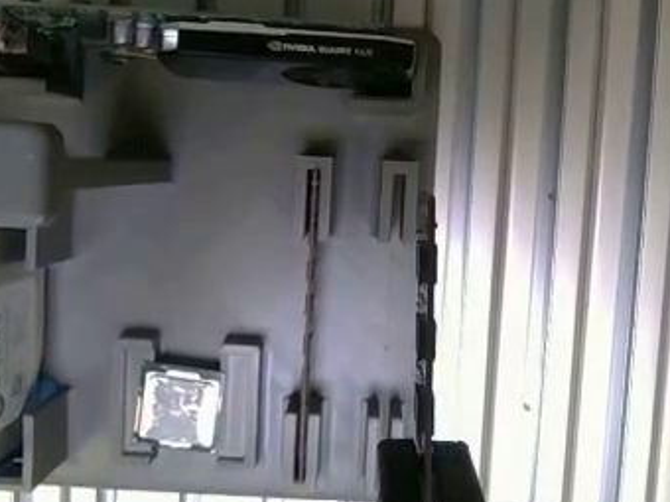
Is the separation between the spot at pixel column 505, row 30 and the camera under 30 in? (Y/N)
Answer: Y
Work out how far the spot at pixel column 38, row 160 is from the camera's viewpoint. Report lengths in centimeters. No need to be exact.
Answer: Around 21 cm.
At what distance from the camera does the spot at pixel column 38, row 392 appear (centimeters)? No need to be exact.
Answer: Depth: 35 cm.
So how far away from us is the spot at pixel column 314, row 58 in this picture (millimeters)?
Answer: Looks like 269 mm.
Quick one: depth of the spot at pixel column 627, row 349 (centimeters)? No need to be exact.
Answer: It's roughly 36 cm from the lens.
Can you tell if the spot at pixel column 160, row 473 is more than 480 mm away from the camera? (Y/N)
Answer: N
